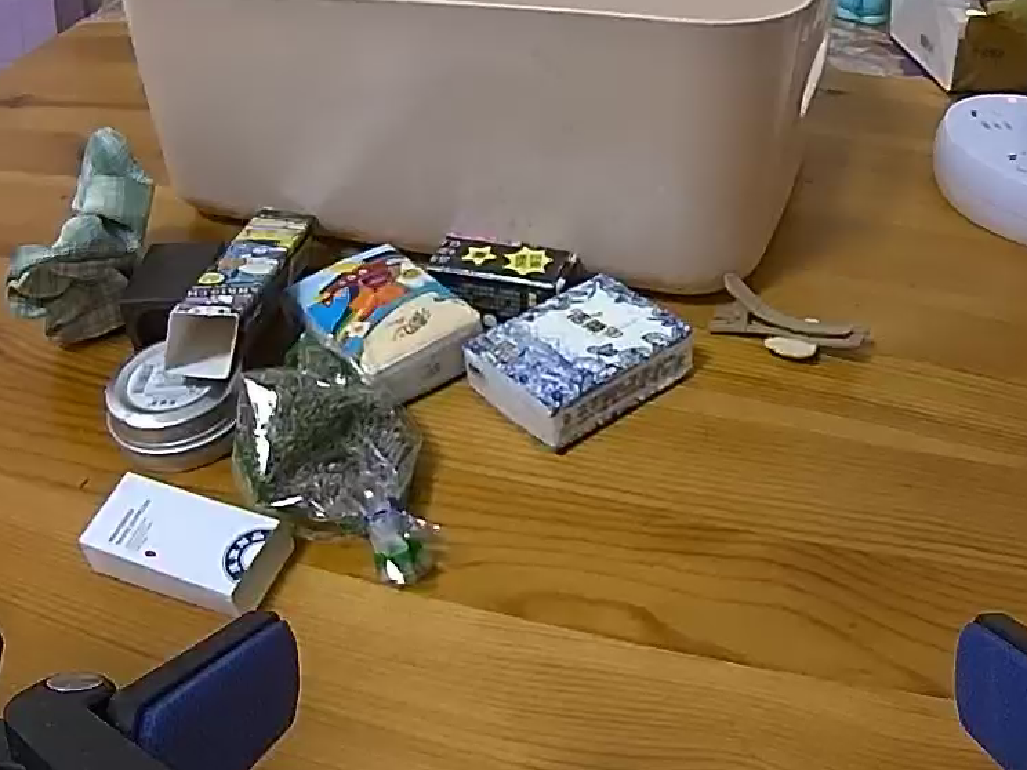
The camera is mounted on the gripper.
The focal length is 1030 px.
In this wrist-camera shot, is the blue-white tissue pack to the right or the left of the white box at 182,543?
Right
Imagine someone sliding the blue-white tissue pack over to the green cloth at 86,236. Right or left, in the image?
Left
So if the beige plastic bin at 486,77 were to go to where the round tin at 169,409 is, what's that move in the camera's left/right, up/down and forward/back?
10.0 cm left, 11.2 cm down, 2.8 cm back
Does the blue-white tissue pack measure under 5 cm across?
No
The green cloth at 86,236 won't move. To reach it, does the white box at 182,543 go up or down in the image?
Up
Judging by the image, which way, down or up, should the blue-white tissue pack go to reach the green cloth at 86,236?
Up
